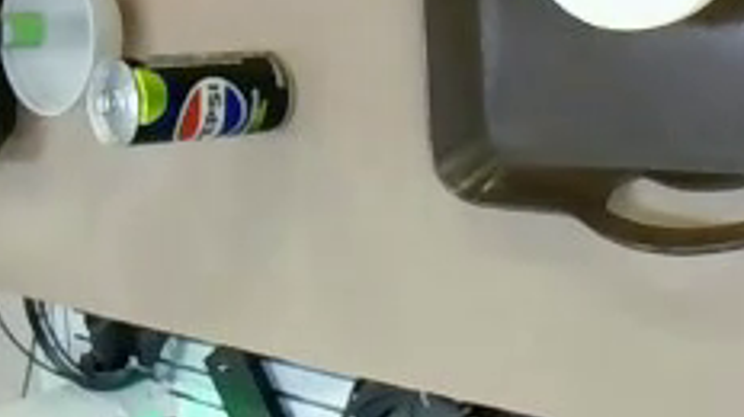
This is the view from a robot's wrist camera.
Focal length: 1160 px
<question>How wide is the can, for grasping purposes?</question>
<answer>Looks like 4.5 cm.</answer>
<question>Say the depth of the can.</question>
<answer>The depth is 62.0 cm.</answer>
